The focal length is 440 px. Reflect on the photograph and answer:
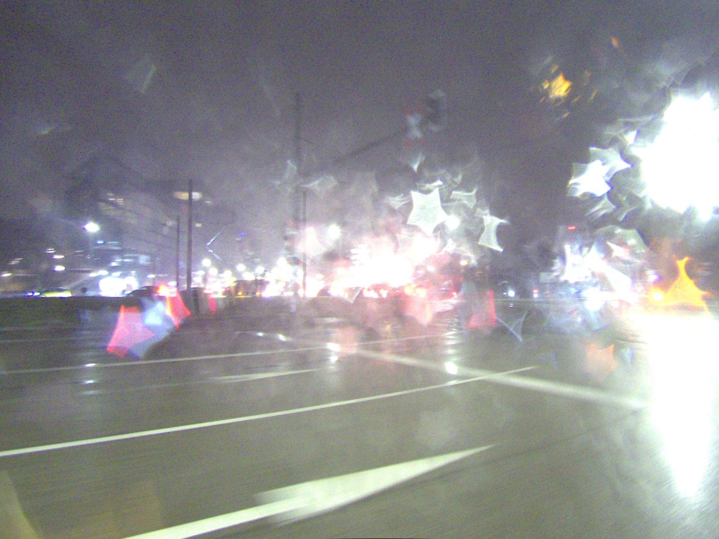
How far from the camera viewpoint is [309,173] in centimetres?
1750

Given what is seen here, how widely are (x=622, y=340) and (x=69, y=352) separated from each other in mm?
12312

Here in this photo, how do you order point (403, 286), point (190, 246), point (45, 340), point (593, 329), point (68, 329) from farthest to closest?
point (403, 286) → point (190, 246) → point (593, 329) → point (68, 329) → point (45, 340)

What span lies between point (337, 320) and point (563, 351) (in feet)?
25.4

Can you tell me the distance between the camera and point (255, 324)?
1364 cm

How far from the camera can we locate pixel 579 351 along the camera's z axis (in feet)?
29.7

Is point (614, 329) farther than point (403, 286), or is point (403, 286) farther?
point (403, 286)

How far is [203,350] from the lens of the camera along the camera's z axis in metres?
9.12

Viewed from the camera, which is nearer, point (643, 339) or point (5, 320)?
point (643, 339)

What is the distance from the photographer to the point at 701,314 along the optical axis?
43997 mm

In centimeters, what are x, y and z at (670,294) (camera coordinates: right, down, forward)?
(2801, 221, 3834)

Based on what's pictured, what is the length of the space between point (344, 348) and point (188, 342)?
3.51 meters

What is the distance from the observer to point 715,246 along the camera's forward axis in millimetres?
43266

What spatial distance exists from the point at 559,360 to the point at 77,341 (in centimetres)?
1032

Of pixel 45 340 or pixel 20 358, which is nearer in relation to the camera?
pixel 20 358

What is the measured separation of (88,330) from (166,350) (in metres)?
4.18

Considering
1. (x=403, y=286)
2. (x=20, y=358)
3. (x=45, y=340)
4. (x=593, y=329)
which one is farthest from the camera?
(x=403, y=286)

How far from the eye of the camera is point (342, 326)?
1310 cm

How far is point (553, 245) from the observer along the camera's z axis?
44727mm

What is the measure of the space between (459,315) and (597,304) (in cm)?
5143

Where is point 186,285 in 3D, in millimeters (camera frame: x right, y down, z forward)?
(-12447, 1104, 32689)

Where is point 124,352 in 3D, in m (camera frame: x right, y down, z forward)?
(-4.60, 1.57, 8.95)

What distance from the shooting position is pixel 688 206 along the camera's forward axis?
34.2 meters
